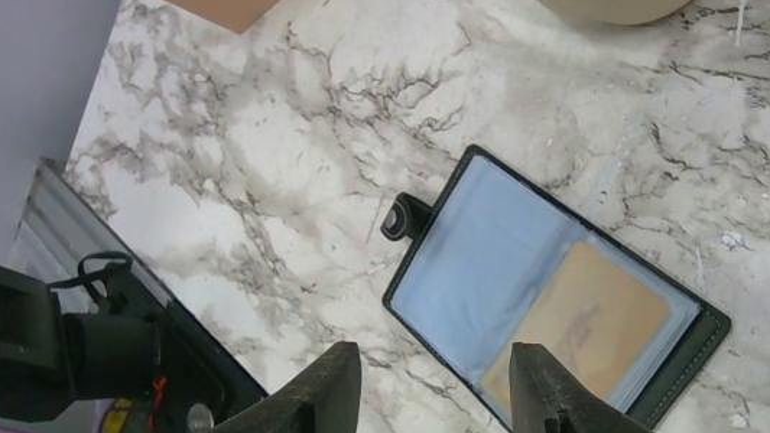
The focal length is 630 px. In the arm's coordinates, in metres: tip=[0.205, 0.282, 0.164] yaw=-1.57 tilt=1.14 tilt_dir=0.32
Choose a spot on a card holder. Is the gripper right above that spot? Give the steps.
Card holder: at (458, 338)
Spot straight below the gripper: (635, 363)
Gap right in the picture ≈ -0.091 m
Gap up in the picture ≈ 0.015 m
Picture right, in the arm's axes = (cos(yaw), sin(yaw)) = (cos(-1.57), sin(-1.57)) = (0.001, -1.000)
Picture up, in the arm's axes = (-sin(yaw), cos(yaw)) = (1.000, 0.001)
Move = gap right × picture right + gap up × picture up = -0.091 × (0.001, -1.000) + 0.015 × (1.000, 0.001) = (0.015, 0.091) m
Target = tip + move = (0.205, 0.282) + (0.015, 0.091) = (0.220, 0.373) m
Distance to move = √(0.015² + 0.091²) = 0.092 m
Lined up (within 0.02 m)? 0.092 ≥ 0.02, so no
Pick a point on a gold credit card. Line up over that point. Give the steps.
Gold credit card: at (594, 318)
Spot straight below the gripper: (635, 363)
Gap right in the picture ≈ -0.017 m
Gap up in the picture ≈ 0.021 m
Picture right, in the arm's axes = (cos(yaw), sin(yaw)) = (cos(-1.57), sin(-1.57)) = (0.001, -1.000)
Picture up, in the arm's axes = (-sin(yaw), cos(yaw)) = (1.000, 0.001)
Move = gap right × picture right + gap up × picture up = -0.017 × (0.001, -1.000) + 0.021 × (1.000, 0.001) = (0.021, 0.017) m
Target = tip + move = (0.205, 0.282) + (0.021, 0.017) = (0.226, 0.299) m
Distance to move = √(0.021² + 0.017²) = 0.027 m
Lined up before moving (within 0.02 m)? 0.027 ≥ 0.02, so no
